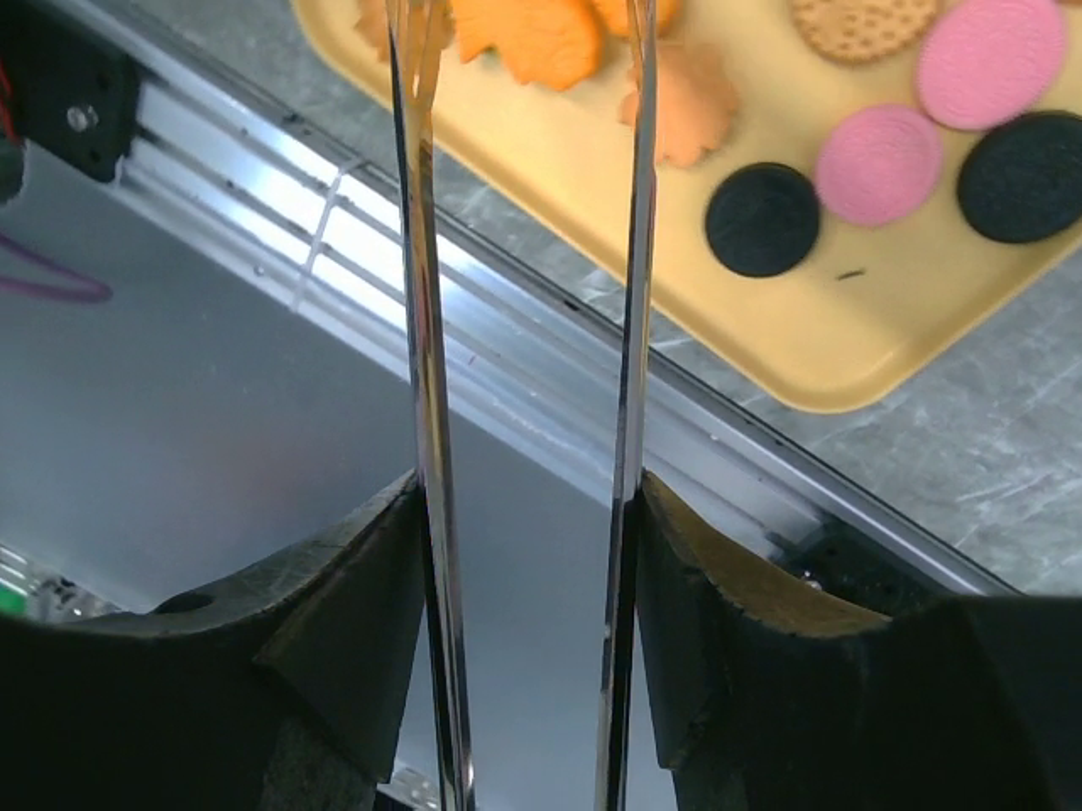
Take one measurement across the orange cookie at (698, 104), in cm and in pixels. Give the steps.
True size: about 2.9 cm
Edge pixels: (659, 104), (738, 105)
Size in the image = sqrt((738 - 659)^2 + (105 - 104)^2) = 79 px
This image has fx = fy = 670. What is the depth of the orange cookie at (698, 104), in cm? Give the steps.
Depth = focal length * true size / size in the image = 670 * 2.9 / 79 = 24.6 cm
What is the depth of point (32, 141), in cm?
33.5
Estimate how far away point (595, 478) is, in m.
0.38
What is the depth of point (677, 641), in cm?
8.6
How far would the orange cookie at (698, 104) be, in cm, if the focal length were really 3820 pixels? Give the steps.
Depth = focal length * true size / size in the image = 3820 * 2.9 / 79 = 140.2 cm
